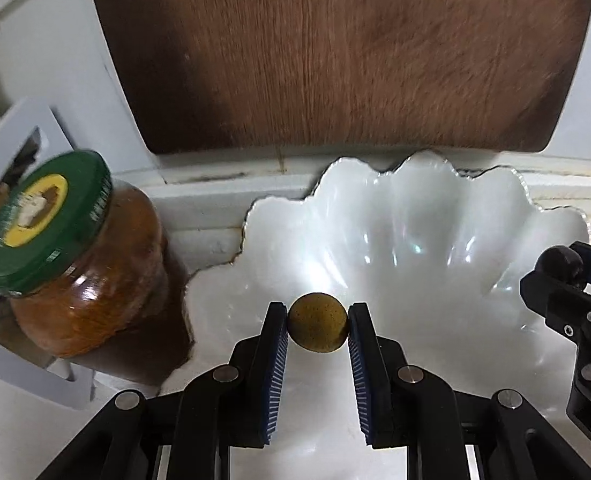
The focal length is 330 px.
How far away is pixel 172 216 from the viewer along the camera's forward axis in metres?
0.27

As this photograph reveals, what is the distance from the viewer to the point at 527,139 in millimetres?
162

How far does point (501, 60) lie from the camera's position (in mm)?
128

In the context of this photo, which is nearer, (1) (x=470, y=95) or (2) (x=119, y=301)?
(2) (x=119, y=301)

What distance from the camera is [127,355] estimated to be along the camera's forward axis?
14.9cm

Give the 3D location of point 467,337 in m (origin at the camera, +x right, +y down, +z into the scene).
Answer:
(0.116, 0.068, 0.196)

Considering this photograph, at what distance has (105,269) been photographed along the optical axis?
0.12m

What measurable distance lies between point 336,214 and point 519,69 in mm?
147

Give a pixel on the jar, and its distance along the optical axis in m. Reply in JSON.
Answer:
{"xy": [80, 271], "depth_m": 0.116}

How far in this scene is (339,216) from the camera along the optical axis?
21.8 centimetres

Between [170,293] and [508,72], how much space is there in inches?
8.44

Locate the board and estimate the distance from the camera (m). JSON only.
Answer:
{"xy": [336, 4], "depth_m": 0.121}

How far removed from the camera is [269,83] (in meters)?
0.16

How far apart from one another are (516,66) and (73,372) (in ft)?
1.12

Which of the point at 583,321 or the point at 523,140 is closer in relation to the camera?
the point at 583,321

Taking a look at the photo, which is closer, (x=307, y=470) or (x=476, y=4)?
(x=476, y=4)

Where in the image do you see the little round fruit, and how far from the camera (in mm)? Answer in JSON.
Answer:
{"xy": [318, 323], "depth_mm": 108}

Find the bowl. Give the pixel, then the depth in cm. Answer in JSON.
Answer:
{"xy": [455, 229], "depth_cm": 22.2}

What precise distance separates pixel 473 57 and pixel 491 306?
0.548 ft

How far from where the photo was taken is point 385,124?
17.2 centimetres

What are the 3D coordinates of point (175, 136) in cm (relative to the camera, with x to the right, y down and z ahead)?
(-7.5, -6.3, 18.8)
